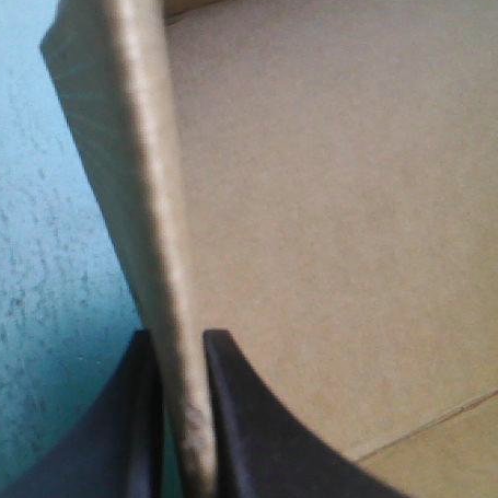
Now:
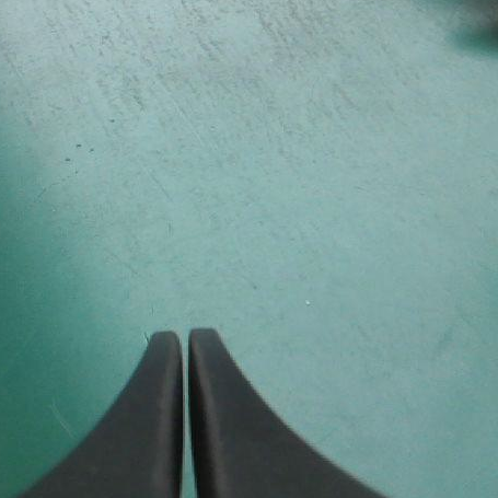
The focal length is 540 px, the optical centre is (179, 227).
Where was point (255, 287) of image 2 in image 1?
out of view
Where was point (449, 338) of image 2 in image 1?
out of view
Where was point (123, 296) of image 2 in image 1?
out of view
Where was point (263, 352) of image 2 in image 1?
out of view
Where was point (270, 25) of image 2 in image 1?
hidden
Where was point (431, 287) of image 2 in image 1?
out of view
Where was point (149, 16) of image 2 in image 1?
[69, 278]
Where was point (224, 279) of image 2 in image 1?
out of view
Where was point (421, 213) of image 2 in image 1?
out of view
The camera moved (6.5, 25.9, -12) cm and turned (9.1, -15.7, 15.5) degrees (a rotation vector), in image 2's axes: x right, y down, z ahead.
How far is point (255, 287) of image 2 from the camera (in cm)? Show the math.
Same point in image 1: out of view, so can't triangulate
Estimated depth ~ 29.1 cm
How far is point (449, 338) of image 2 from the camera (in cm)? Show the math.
Same point in image 1: out of view, so can't triangulate
Estimated depth ~ 26.6 cm
